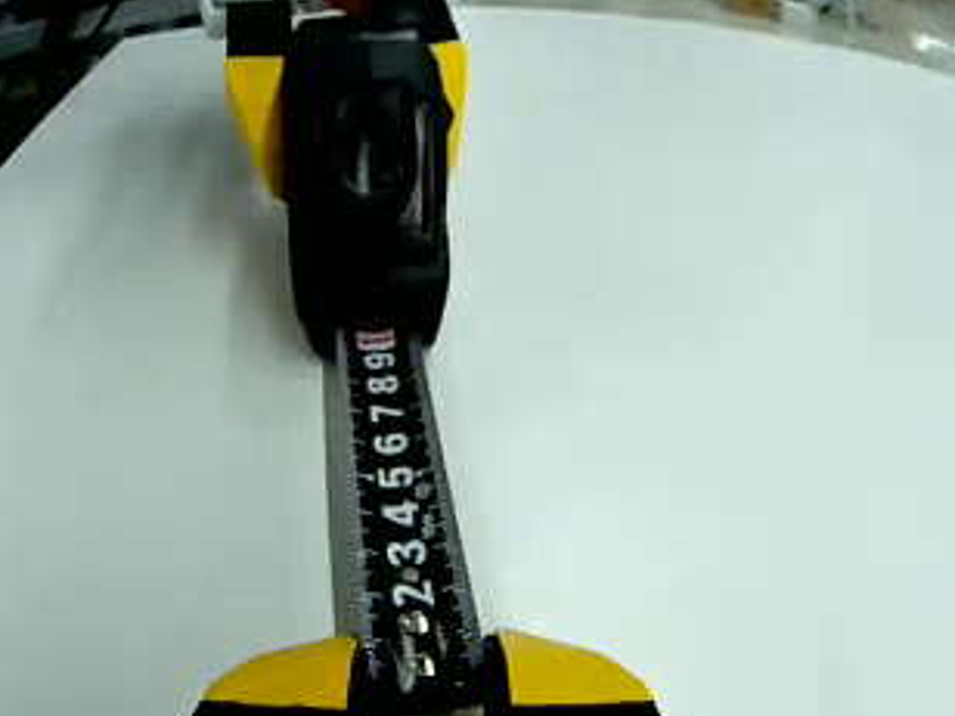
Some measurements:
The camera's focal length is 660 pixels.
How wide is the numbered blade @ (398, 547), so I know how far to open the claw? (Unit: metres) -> 0.024 metres wide.
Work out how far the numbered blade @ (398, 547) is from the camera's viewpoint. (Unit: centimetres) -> The camera is 12.7 centimetres from the numbered blade @ (398, 547).
